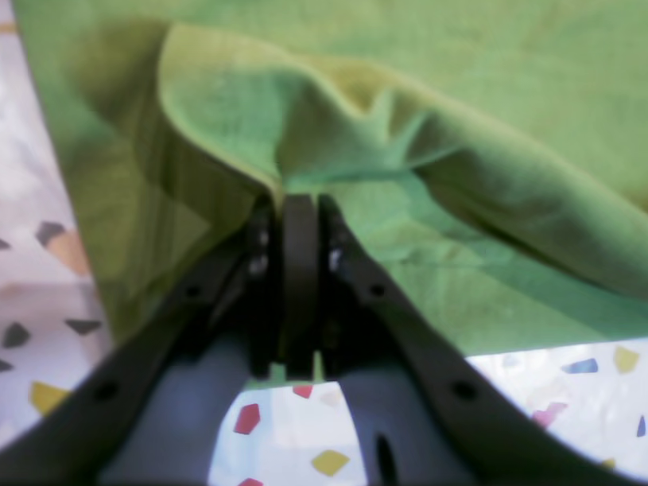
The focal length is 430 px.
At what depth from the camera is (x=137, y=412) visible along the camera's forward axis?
0.058 m

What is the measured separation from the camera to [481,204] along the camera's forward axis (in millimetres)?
148

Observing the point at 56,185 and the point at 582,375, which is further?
the point at 582,375

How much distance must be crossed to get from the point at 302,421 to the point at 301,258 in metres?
0.078

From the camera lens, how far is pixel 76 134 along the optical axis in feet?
0.397

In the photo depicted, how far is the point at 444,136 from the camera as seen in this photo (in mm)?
130

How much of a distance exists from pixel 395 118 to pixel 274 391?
9.6 cm

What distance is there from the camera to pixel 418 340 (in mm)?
75

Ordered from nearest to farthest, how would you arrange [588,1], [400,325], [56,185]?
[400,325] → [56,185] → [588,1]

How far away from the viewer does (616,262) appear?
14.9 cm

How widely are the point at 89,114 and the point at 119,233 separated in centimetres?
3.5

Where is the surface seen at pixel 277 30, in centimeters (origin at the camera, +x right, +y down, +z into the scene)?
(-1.5, -6.6, 13.5)

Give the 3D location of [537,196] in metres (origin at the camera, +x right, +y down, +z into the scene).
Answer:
(0.065, -0.014, 0.139)

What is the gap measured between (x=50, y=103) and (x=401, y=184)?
0.107 meters

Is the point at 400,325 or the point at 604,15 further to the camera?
the point at 604,15

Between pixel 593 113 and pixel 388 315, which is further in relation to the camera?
pixel 593 113

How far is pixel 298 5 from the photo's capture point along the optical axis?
0.445 ft

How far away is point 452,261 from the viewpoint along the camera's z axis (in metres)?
0.156

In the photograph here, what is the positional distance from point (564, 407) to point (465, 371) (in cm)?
14.0

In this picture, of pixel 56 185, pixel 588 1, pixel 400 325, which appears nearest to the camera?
pixel 400 325

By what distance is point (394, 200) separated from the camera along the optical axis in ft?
0.459

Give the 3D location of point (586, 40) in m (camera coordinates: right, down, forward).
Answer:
(0.093, -0.072, 0.162)

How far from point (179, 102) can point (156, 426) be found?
84mm
